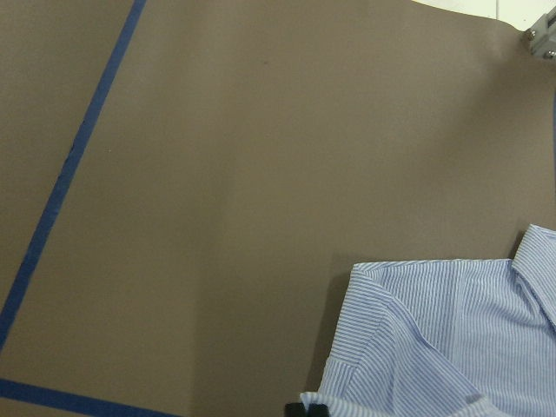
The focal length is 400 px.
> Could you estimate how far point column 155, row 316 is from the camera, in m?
0.273 meters
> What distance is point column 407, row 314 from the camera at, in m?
0.290 meters
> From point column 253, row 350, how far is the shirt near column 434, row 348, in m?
0.130 meters
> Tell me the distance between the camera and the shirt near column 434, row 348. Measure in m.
0.290 meters
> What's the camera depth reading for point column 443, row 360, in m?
0.288 meters
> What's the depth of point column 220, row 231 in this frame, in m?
0.299 meters
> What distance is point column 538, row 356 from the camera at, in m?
0.301 meters
